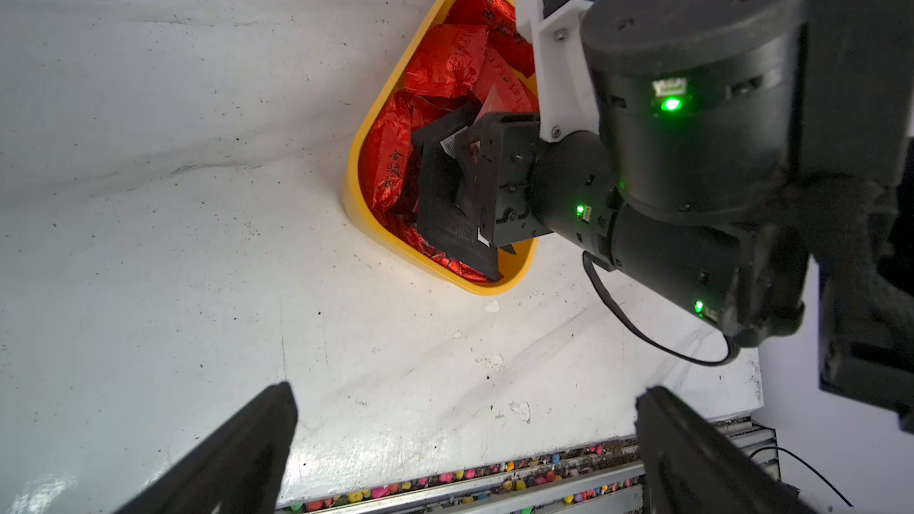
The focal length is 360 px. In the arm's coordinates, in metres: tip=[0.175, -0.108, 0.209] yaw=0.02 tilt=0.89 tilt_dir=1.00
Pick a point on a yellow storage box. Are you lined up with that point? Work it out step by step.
Yellow storage box: pixel (356, 167)
Spot straight below the gripper: (313, 338)
Error right in the image ~ 0.003 m
Error up in the image ~ 0.101 m
Image right, in the arm's axes = (cos(yaw), sin(yaw)) = (cos(0.02), sin(0.02)) = (1.000, 0.020)
Image up, in the arm's axes = (-sin(yaw), cos(yaw)) = (-0.020, 1.000)
Move = error right * image right + error up * image up = 0.003 * (1.000, 0.020) + 0.101 * (-0.020, 1.000) = (0.001, 0.101) m
Goal = tip + move = (0.175, -0.108) + (0.001, 0.101) = (0.176, -0.007) m
Distance to move = sqrt(0.001**2 + 0.101**2) = 0.101 m
Lined up (within 0.02 m)? 0.101 >= 0.02, so no
